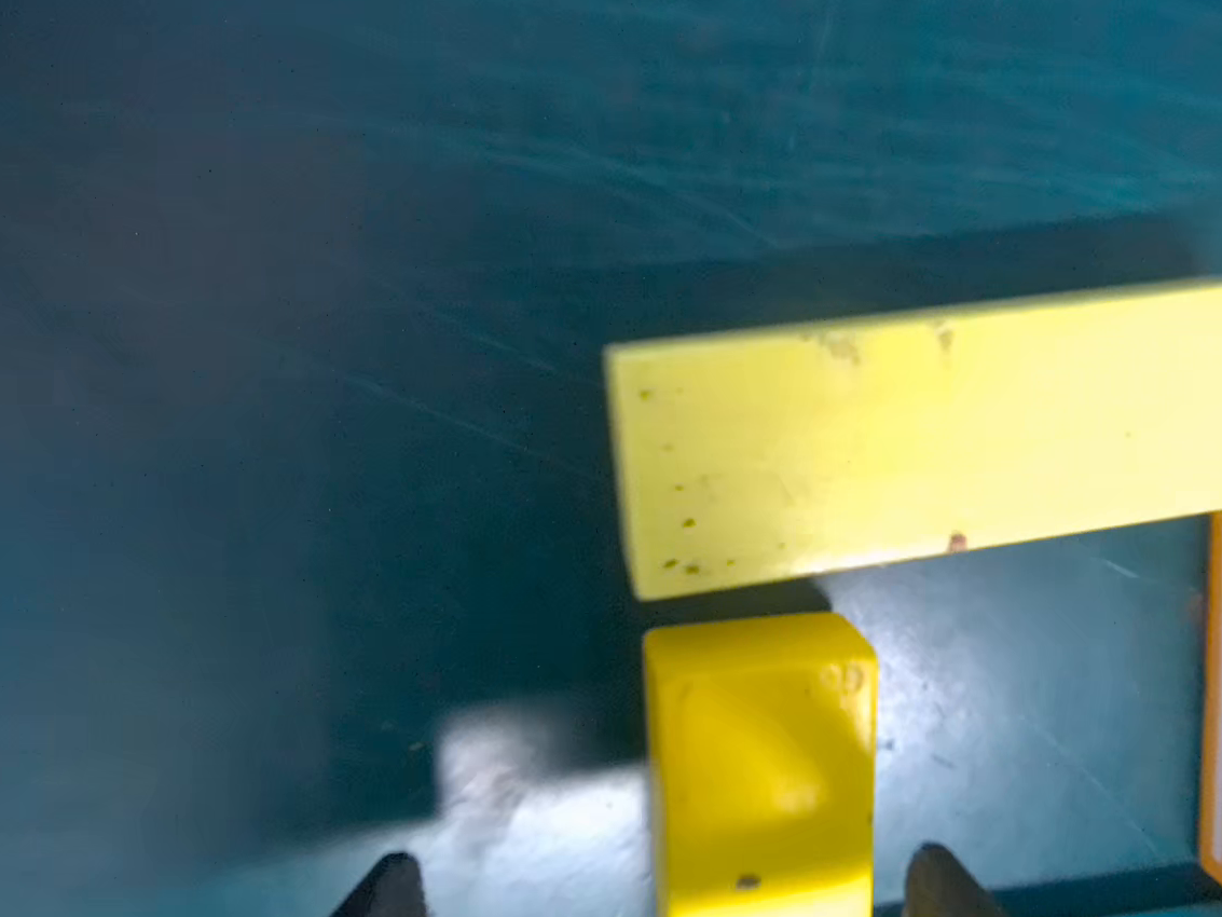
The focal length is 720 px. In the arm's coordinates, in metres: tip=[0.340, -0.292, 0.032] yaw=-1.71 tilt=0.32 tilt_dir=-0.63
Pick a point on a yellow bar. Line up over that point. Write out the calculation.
Yellow bar: at (880, 438)
Where the gripper would land: (661, 835)
Error right in the image ~ 0.028 m
Error up in the image ~ 0.049 m
Image right, in the arm's axes = (cos(yaw), sin(yaw)) = (cos(-1.71), sin(-1.71)) = (-0.139, -0.990)
Image up, in the arm's axes = (-sin(yaw), cos(yaw)) = (0.990, -0.139)
Move = error right * image right + error up * image up = 0.028 * (-0.139, -0.990) + 0.049 * (0.990, -0.139) = (0.045, -0.035) m
Goal = tip + move = (0.340, -0.292) + (0.045, -0.035) = (0.385, -0.327) m
Length of the move = sqrt(0.045**2 + (-0.035)**2) = 0.057 m
Lined up before moving (within 0.02 m)? 0.057 >= 0.02, so no
